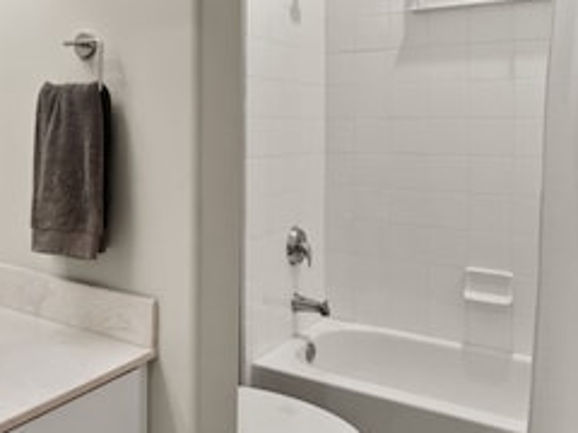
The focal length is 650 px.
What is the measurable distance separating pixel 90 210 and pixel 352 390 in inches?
55.8

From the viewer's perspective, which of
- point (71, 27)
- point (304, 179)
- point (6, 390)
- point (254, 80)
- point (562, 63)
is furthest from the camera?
point (304, 179)

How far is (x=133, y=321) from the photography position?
1347mm

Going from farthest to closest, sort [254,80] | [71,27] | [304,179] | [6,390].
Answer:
[304,179] > [254,80] > [71,27] > [6,390]

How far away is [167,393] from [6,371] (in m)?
0.35

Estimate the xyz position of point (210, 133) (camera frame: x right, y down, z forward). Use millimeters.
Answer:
(-160, -169, 1305)

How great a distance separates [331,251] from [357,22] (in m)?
1.01

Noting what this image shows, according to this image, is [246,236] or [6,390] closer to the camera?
[6,390]

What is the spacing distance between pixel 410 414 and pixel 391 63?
1.39 m

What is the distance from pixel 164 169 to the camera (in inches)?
51.1

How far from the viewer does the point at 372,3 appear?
289cm

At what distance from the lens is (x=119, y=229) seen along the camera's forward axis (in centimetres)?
136

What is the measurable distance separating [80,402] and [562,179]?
4.99 ft

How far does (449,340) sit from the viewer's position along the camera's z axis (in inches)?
116

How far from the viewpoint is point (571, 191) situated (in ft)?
6.86

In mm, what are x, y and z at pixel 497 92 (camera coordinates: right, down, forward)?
(773, -507, 2809)

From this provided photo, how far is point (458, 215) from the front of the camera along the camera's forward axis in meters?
2.91

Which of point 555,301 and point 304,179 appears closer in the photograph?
point 555,301

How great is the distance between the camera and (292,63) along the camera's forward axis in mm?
2710

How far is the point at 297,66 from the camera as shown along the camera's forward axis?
9.03ft

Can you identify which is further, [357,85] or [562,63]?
[357,85]

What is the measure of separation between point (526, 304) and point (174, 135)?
1970mm

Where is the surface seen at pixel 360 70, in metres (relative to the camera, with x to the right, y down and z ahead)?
(0.29, -0.65, 2.96)
